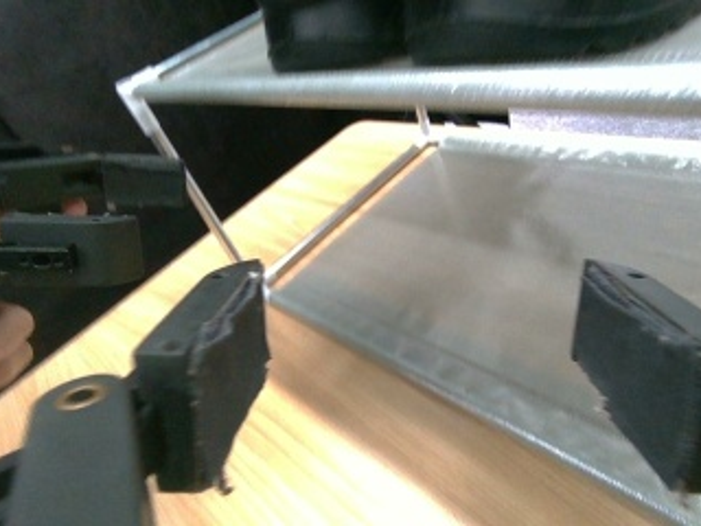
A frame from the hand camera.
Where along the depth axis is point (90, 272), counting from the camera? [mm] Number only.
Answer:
166
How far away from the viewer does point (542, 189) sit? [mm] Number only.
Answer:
394
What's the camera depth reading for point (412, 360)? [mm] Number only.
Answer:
315
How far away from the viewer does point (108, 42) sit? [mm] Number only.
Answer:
1100
